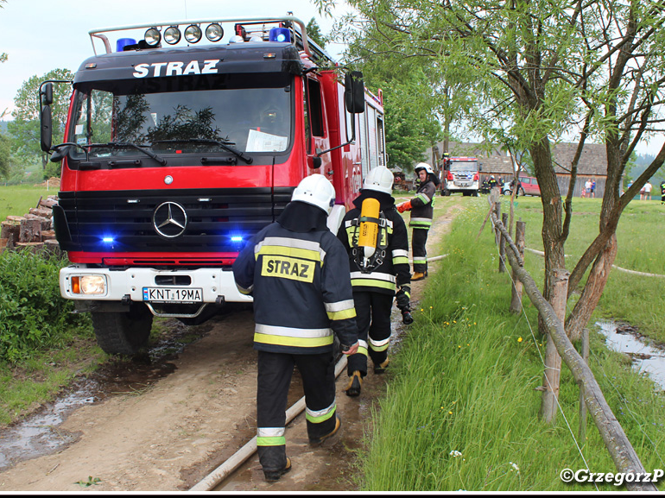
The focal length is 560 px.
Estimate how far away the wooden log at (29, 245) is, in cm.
728.9
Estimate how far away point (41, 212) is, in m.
9.19
